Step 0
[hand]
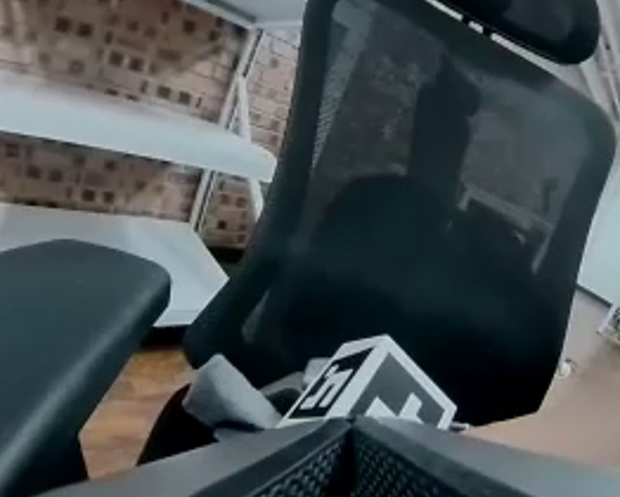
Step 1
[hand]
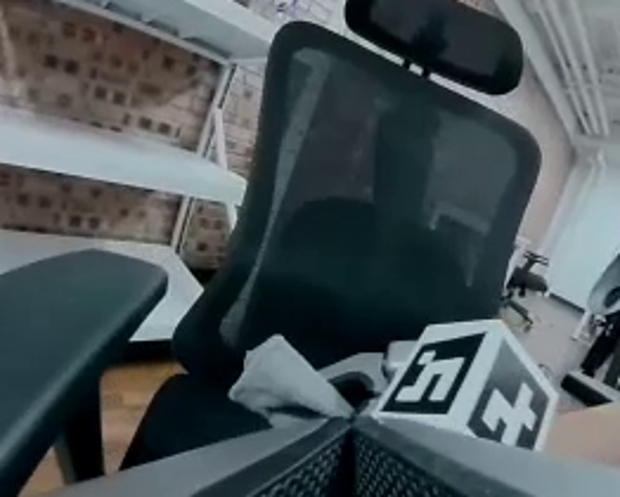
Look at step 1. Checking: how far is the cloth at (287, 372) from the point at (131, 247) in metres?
1.336
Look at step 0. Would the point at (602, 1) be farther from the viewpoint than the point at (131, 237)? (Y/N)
Y.
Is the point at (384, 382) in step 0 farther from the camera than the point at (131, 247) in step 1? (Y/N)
N.
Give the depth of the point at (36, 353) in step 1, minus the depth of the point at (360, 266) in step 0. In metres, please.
-0.253
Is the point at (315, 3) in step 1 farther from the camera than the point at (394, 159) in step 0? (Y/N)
Y.
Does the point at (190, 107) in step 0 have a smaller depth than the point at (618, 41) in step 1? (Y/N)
Y.
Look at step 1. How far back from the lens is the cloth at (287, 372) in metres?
0.253
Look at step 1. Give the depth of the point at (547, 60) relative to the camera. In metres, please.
2.872
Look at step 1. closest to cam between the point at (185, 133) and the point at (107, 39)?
point at (107, 39)
